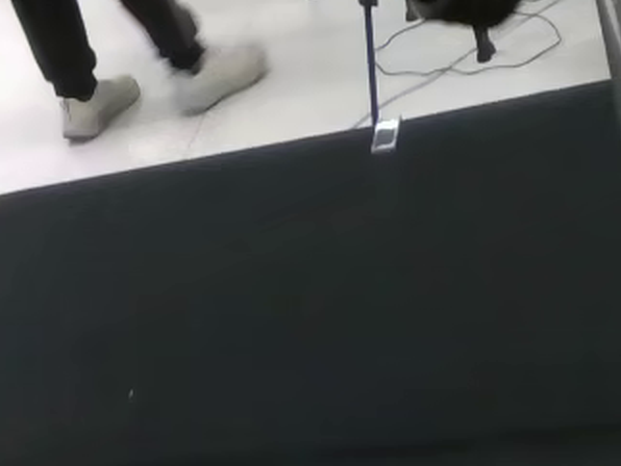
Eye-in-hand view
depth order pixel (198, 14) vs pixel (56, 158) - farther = pixel (198, 14)
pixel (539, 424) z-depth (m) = 0.56
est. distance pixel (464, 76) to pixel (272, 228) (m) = 1.86
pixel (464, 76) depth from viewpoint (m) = 2.58
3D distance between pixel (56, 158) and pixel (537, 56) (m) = 1.19
